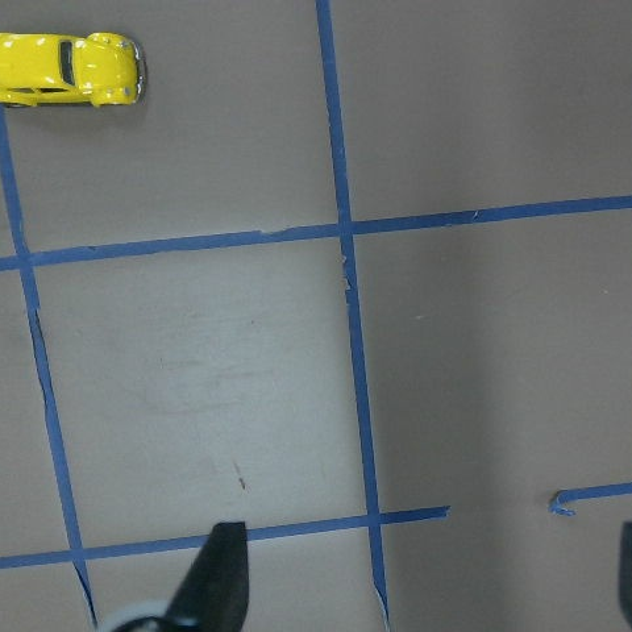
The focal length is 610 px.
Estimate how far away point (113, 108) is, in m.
0.443
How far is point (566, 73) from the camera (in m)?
0.459
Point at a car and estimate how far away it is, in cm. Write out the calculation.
Pixel: (19, 69)
Endpoints: (58, 34), (58, 103)
Apparent size = 103 - 34 = 69 px
True size ≈ 4.4 cm
Distance from the camera = focal length * true size / apparent size = 610 * 4.4 / 69 = 38.9 cm
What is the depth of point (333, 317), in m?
0.473
